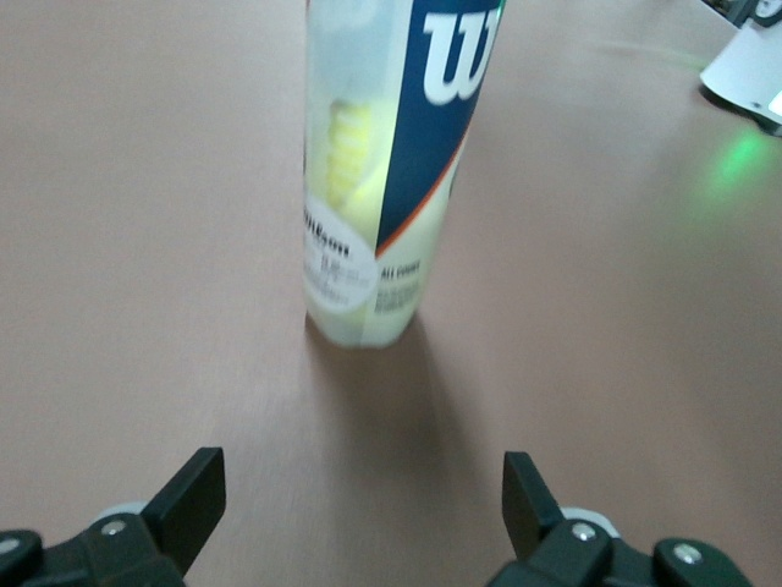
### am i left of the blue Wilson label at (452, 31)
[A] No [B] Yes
B

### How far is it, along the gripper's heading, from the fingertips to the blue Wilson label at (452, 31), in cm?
0.8 cm

